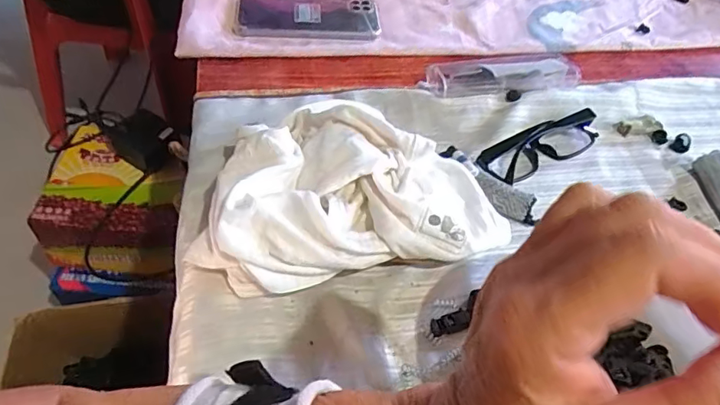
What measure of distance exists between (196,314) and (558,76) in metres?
0.442

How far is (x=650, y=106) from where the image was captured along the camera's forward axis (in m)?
0.563

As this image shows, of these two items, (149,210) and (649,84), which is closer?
(649,84)

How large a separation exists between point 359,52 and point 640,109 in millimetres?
311

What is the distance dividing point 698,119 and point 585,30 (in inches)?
7.45

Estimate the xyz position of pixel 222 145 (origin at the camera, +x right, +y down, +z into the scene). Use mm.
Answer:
(-127, -52, 461)

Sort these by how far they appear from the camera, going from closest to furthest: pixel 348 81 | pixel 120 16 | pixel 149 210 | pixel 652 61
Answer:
pixel 348 81, pixel 652 61, pixel 149 210, pixel 120 16

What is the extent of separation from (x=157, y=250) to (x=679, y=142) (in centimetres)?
68.0

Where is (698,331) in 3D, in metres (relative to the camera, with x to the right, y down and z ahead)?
(0.236, 0.090, 0.367)

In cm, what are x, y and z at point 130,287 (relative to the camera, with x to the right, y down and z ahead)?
(-35.5, 13.1, 76.7)

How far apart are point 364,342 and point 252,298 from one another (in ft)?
0.276

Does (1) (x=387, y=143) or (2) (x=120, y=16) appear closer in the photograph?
(1) (x=387, y=143)

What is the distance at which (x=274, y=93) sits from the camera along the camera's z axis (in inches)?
21.09

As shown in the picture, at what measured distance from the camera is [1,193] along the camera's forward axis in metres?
1.260

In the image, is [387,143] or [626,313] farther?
[387,143]

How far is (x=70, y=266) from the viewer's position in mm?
754

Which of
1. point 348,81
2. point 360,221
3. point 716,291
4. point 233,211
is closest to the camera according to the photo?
point 716,291

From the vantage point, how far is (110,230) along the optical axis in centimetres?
73.2

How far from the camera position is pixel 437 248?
369 millimetres

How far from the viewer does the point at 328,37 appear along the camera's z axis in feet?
1.999

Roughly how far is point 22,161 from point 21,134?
0.235ft

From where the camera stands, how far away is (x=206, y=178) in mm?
441

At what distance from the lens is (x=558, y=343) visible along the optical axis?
0.145 metres
